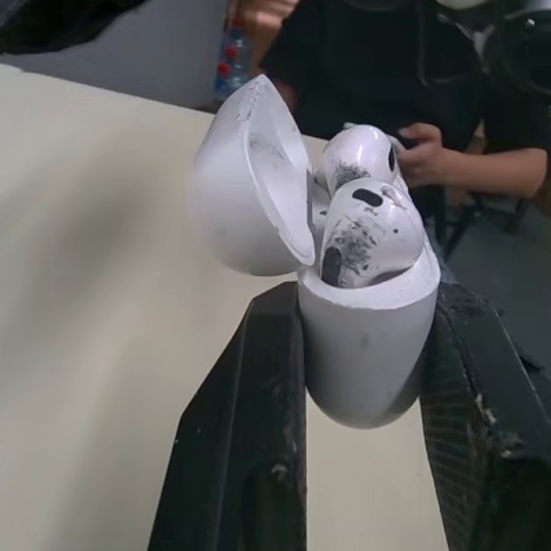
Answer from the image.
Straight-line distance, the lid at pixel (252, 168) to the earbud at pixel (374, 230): 2 centimetres.
